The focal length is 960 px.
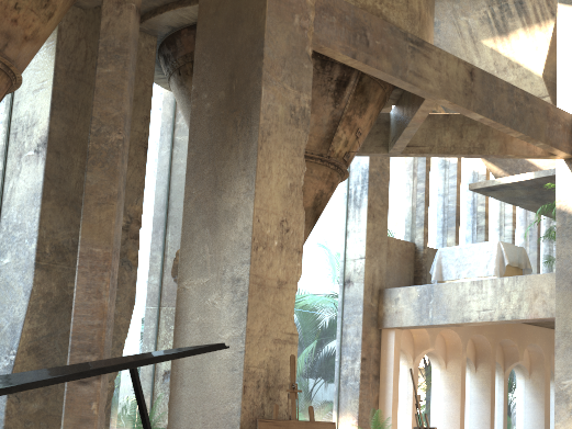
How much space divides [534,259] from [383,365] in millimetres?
5535

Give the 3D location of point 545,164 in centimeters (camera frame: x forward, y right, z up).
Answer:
(1769, 482, 95)

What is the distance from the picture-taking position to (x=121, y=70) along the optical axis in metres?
9.77

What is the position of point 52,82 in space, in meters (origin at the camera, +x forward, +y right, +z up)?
(11.64, -2.70, 1.52)

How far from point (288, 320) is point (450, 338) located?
33.3 ft

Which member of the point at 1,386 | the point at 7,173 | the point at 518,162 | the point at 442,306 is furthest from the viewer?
the point at 518,162

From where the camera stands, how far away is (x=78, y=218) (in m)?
11.6

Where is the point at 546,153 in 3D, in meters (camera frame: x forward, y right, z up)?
(14.34, 3.93, 0.93)

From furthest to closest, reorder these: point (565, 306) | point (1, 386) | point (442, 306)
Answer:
point (442, 306) > point (565, 306) > point (1, 386)

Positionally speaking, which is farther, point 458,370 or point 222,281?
point 458,370

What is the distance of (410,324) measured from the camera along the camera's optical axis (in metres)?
16.6

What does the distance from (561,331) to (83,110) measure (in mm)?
7381

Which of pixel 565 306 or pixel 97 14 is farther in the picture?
pixel 565 306

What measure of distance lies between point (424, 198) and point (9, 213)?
882 cm

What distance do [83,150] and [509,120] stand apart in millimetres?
5698

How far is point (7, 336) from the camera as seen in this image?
446 inches

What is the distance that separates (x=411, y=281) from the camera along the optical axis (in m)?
18.1

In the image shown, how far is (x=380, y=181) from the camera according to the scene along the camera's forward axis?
1775 cm

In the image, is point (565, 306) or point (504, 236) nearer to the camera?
point (565, 306)

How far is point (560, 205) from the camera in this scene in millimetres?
14331

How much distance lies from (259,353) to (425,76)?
4993 mm

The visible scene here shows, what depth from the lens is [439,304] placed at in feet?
53.2

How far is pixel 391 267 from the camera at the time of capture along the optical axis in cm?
1780
